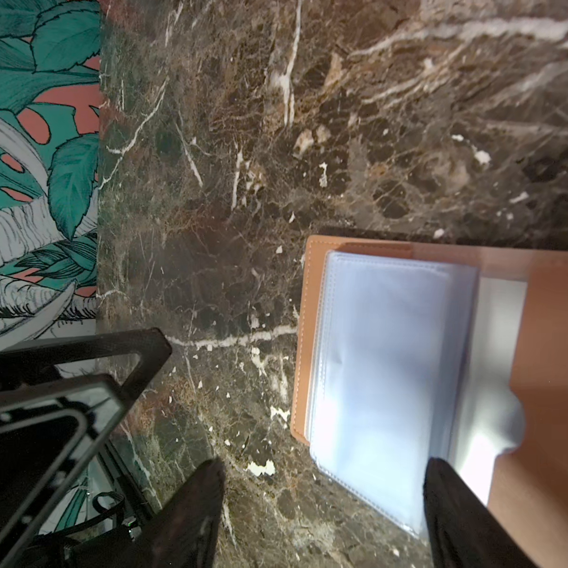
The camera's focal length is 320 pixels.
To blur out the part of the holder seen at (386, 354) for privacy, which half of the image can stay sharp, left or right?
left
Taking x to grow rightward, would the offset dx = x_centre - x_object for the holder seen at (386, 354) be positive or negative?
negative
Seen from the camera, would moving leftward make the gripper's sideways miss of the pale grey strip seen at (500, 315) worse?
yes
